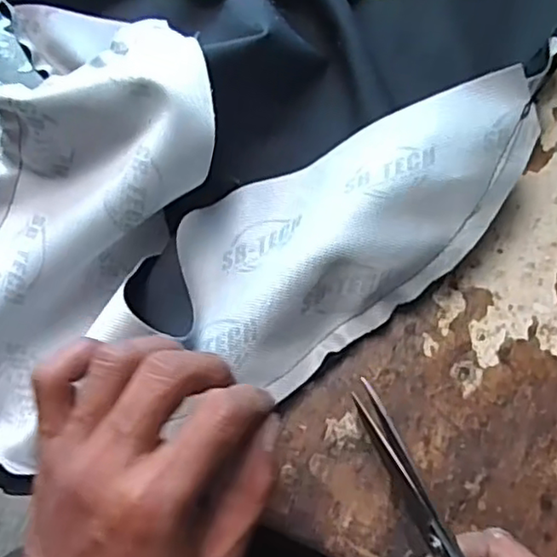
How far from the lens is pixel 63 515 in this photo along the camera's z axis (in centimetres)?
24.6

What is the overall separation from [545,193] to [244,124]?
0.203 m

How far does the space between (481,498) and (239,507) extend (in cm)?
16.9

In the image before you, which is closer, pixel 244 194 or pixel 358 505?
pixel 358 505

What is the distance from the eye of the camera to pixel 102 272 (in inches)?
15.53

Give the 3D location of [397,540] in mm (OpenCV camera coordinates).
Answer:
(66, 147, 360)

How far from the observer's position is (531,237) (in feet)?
1.360

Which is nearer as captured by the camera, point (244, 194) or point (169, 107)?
point (169, 107)

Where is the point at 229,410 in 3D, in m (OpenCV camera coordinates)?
(-0.020, 0.053, 0.257)

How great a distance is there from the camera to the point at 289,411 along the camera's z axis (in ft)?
1.234

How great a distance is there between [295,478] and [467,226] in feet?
0.589

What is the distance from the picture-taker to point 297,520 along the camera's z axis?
35.9cm

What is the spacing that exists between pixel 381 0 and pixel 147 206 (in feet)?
0.797

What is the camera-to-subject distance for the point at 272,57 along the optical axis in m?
0.411

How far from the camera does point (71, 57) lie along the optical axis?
425mm

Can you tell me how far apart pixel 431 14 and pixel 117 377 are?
0.357m

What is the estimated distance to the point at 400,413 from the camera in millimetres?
380

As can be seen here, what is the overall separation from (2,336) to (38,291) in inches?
1.34

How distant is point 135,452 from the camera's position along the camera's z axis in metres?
0.246

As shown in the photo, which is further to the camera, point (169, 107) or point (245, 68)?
point (245, 68)

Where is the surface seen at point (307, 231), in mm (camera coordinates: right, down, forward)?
(16, -28, 376)
